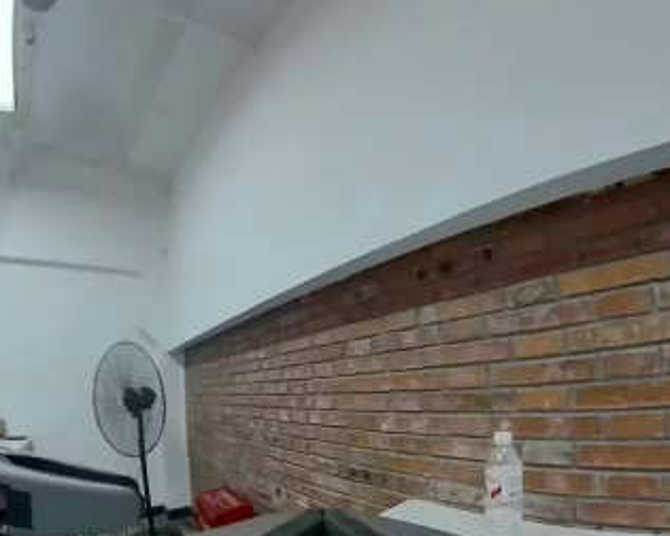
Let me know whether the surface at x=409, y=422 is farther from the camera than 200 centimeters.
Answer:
No
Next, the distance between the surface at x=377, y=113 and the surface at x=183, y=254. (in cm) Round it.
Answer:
Roughly 192 centimeters
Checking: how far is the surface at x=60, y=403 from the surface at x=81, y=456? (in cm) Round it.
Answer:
Roughly 46 centimeters
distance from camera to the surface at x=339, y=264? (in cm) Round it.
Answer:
Roughly 95 centimeters
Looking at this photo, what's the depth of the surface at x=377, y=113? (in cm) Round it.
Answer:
Roughly 96 centimeters
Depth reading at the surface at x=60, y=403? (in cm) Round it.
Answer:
Roughly 188 centimeters
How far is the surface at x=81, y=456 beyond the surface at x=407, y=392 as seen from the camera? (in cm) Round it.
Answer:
Roughly 97 centimeters
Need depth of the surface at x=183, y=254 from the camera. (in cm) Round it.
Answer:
Roughly 236 centimeters
